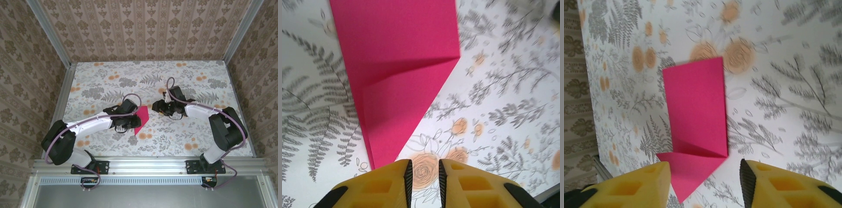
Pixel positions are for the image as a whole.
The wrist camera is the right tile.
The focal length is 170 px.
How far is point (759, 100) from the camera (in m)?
0.136
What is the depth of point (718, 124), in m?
0.169
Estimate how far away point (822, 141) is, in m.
0.109
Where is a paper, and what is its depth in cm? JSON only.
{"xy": [694, 108], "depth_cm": 19.2}
